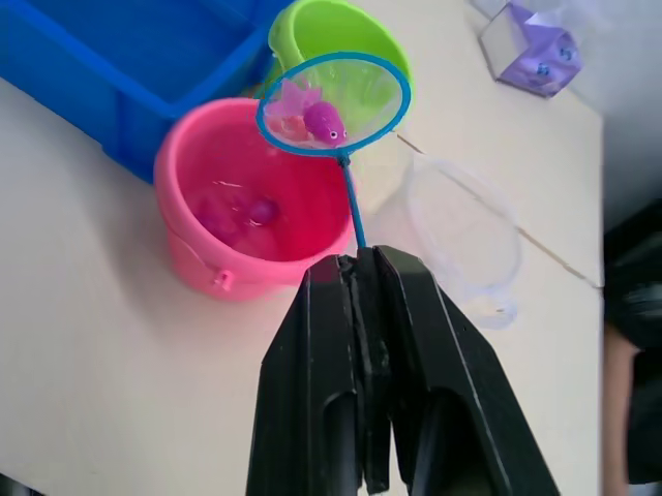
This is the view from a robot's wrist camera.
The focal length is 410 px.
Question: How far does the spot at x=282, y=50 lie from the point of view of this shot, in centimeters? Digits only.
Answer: 25.6

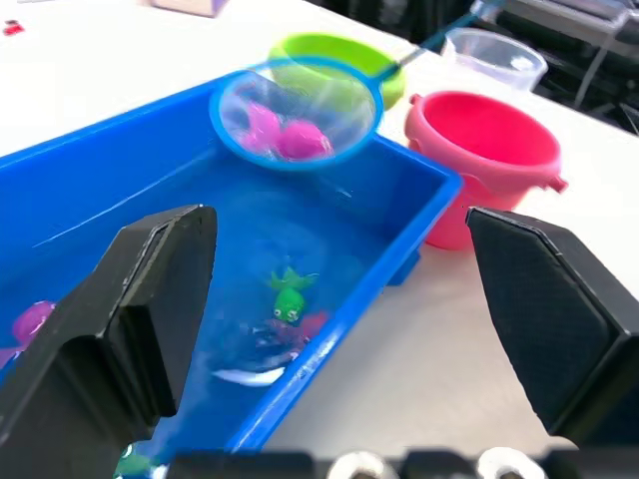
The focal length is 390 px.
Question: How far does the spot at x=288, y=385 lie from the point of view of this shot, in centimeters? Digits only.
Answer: 13.9

